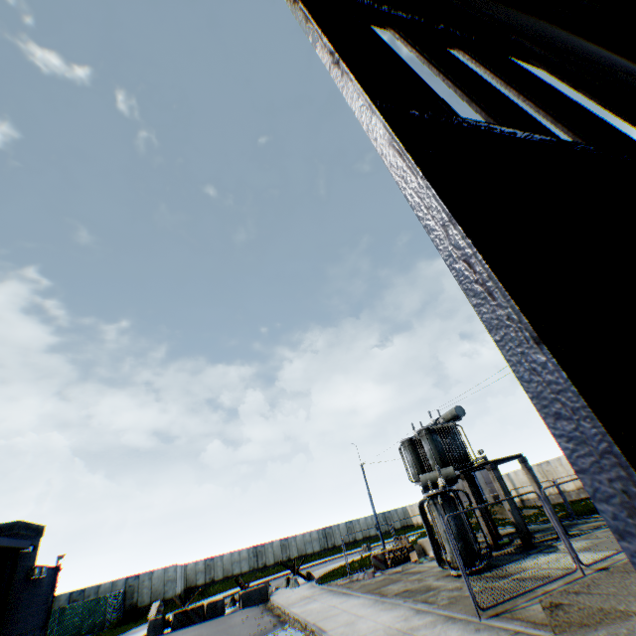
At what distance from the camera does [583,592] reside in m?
6.09

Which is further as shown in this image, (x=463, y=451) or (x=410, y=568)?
(x=463, y=451)

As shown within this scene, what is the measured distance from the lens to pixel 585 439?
1271 mm

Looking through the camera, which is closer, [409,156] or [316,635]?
[409,156]

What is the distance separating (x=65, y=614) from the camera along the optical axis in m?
26.8

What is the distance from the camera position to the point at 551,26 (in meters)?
7.02

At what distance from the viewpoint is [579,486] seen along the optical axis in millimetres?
29656

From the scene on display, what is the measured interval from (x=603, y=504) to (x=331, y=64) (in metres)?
4.41

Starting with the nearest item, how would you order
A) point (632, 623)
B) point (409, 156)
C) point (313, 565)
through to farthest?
point (409, 156)
point (632, 623)
point (313, 565)

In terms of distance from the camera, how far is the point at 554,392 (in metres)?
1.38

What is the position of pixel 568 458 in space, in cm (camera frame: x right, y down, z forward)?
(105, 59, 133)

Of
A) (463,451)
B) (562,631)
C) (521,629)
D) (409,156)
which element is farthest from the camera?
(463,451)

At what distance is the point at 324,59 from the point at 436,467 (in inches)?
638

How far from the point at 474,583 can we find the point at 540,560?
9.18ft

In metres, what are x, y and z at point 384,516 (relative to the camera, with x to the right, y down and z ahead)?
(11.36, 34.09, 54.69)

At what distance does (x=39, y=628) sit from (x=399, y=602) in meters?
25.6

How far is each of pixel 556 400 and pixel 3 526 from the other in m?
28.8

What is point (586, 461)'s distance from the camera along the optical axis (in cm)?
127

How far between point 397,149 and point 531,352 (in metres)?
1.79

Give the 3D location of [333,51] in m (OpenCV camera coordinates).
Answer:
(0.17, -2.97, 3.54)

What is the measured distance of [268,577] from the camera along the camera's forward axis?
33625 millimetres

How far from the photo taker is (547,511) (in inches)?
382

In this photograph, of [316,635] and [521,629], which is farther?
[316,635]
